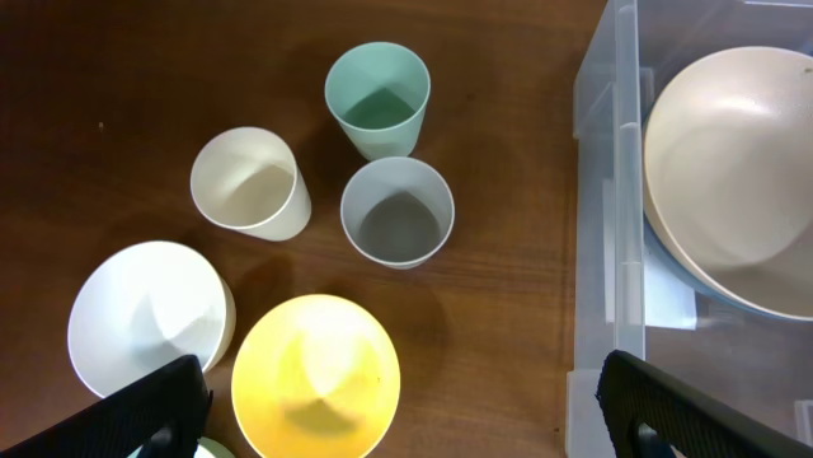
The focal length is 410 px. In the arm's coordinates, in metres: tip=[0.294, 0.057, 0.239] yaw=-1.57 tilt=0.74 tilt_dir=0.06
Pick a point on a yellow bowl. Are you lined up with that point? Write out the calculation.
Yellow bowl: at (318, 375)
Going straight down, the gripper lands at: (419, 357)
Offset right in the image ≈ -0.082 m
Offset up in the image ≈ -0.016 m
Image right, in the arm's axes = (cos(yaw), sin(yaw)) = (cos(-1.57), sin(-1.57)) = (0.001, -1.000)
Image up, in the arm's axes = (-sin(yaw), cos(yaw)) = (1.000, 0.001)
Move = offset right × image right + offset up × image up = -0.082 × (0.001, -1.000) + (-0.016) × (1.000, 0.001) = (-0.016, 0.082) m
New position = tip + move = (0.294, 0.057) + (-0.016, 0.082) = (0.278, 0.139) m
Length of the move = √((-0.016)² + 0.082²) = 0.084 m
Lined up (within 0.02 m)? 0.084 ≥ 0.02, so no
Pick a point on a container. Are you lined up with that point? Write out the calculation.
Container: at (732, 350)
Going straight down, the gripper lands at: (419, 357)
Offset right in the image ≈ 0.250 m
Offset up in the image ≈ 0.007 m
Image right, in the arm's axes = (cos(yaw), sin(yaw)) = (cos(-1.57), sin(-1.57)) = (0.001, -1.000)
Image up, in the arm's axes = (-sin(yaw), cos(yaw)) = (1.000, 0.001)
Move = offset right × image right + offset up × image up = 0.250 × (0.001, -1.000) + 0.007 × (1.000, 0.001) = (0.007, -0.250) m
New position = tip + move = (0.294, 0.057) + (0.007, -0.250) = (0.301, -0.193) m
Length of the move = √(0.007² + (-0.250)²) = 0.250 m
Lined up (within 0.02 m)? 0.250 ≥ 0.02, so no
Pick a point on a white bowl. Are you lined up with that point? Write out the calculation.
White bowl: at (154, 305)
Going straight down, the gripper lands at: (419, 357)
Offset right in the image ≈ -0.230 m
Offset up in the image ≈ 0.039 m
Image right, in the arm's axes = (cos(yaw), sin(yaw)) = (cos(-1.57), sin(-1.57)) = (0.001, -1.000)
Image up, in the arm's axes = (-sin(yaw), cos(yaw)) = (1.000, 0.001)
Move = offset right × image right + offset up × image up = -0.230 × (0.001, -1.000) + 0.039 × (1.000, 0.001) = (0.039, 0.230) m
New position = tip + move = (0.294, 0.057) + (0.039, 0.230) = (0.333, 0.287) m
Length of the move = √(0.039² + 0.230²) = 0.233 m
Lined up (within 0.02 m)? 0.233 ≥ 0.02, so no
